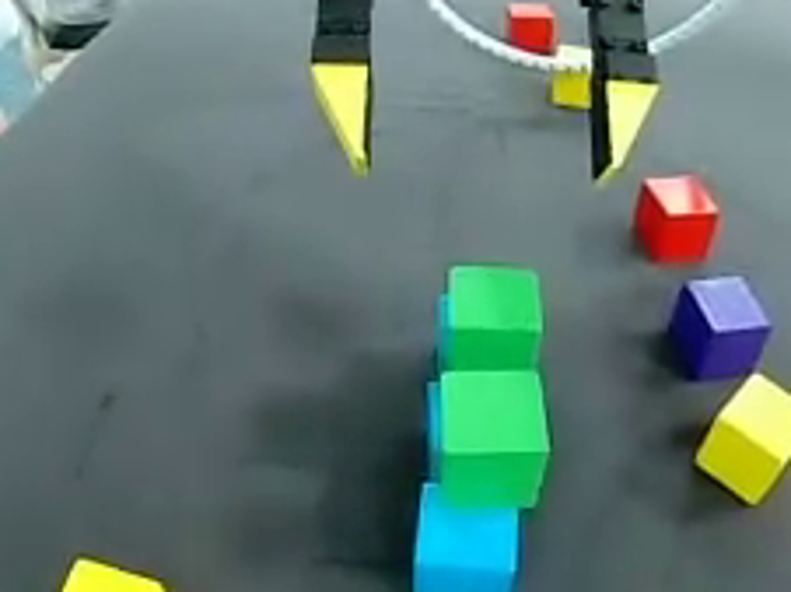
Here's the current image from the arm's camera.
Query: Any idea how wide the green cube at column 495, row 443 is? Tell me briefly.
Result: The green cube at column 495, row 443 measures 0.031 m across.
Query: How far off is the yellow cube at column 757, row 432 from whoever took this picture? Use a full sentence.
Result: Looking through the camera, the yellow cube at column 757, row 432 is about 0.237 m away.
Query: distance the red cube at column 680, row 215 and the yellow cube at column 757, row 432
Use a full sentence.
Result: The 3D distance between the red cube at column 680, row 215 and the yellow cube at column 757, row 432 comes to 0.128 m.
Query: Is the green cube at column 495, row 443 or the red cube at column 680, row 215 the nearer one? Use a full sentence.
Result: When the green cube at column 495, row 443 and the red cube at column 680, row 215 are compared by distance to the camera, the closer is the green cube.
